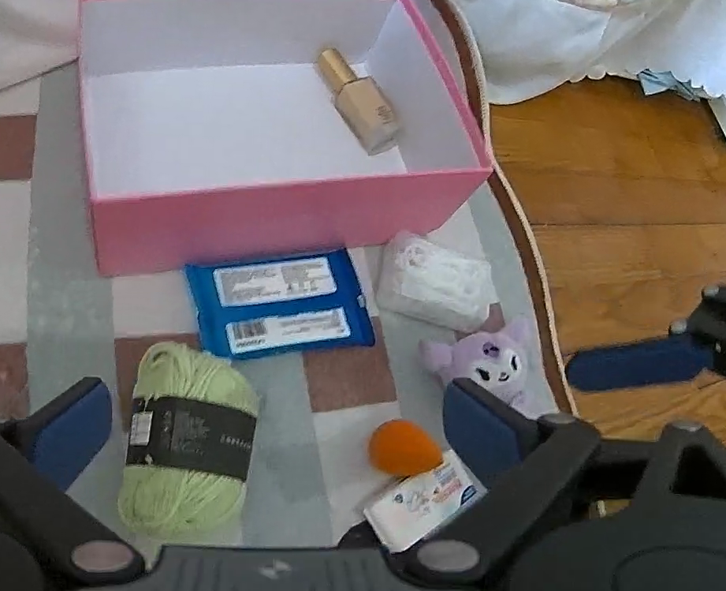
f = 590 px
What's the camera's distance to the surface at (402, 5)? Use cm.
48.3 centimeters.
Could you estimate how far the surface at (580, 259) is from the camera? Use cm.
Roughly 58.6 centimeters.
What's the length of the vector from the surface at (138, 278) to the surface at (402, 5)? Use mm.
They're about 329 millimeters apart.
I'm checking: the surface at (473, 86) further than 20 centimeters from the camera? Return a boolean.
True
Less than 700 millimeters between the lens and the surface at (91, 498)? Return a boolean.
True
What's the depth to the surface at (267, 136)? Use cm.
The camera is 49.5 centimeters from the surface at (267, 136).
